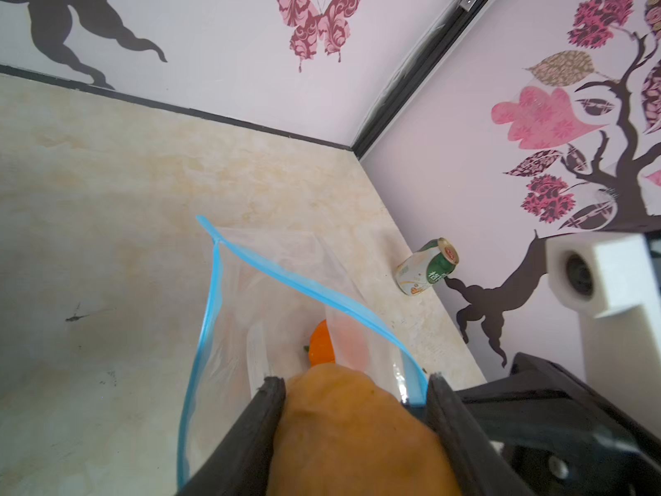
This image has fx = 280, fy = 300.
In this image, the depth of the surface at (559, 103) is roughly 468 mm.
The camera sees the surface at (548, 451) at a depth of 112 mm.
The scene depth at the surface at (242, 459) is 66 mm.
Straight-line distance, the surface at (548, 451) to the surface at (164, 444): 277 mm.
The surface at (164, 444) sits 250 mm from the camera.
Of the pair the surface at (381, 215) and the surface at (98, 188), the one farther out is the surface at (381, 215).
